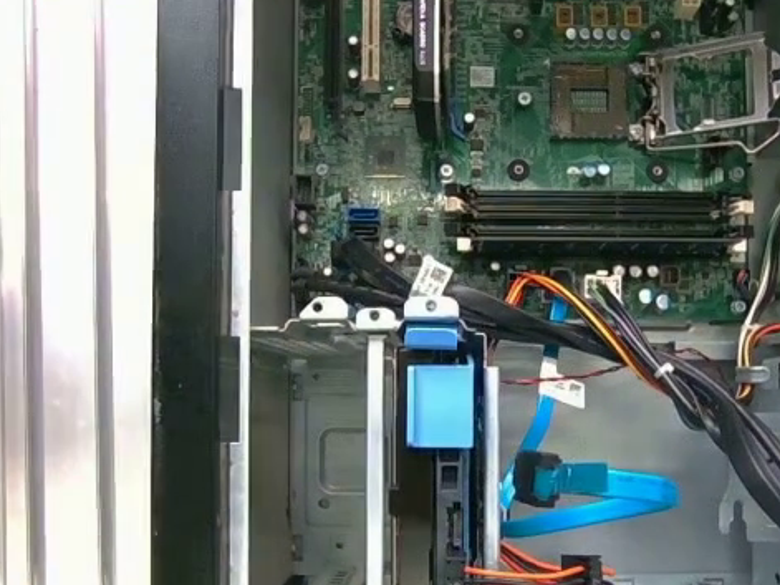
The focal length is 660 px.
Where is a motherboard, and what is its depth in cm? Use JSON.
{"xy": [487, 126], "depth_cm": 35.4}
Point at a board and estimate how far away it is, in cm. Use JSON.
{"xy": [363, 156], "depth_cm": 35.2}
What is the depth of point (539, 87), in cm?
35.4
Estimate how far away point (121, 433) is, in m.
0.367
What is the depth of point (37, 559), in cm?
36.6
